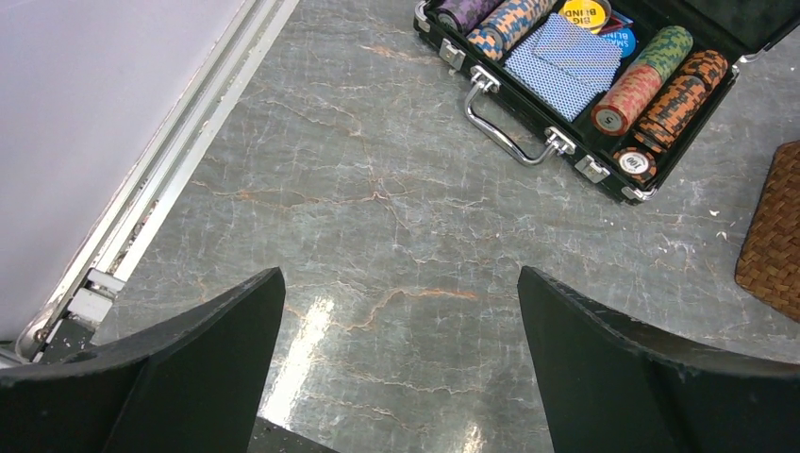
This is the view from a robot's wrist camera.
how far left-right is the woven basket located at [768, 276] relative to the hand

Should be 34.1 centimeters to the right.

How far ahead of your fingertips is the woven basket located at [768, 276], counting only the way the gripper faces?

That'd be 12.4 centimeters.

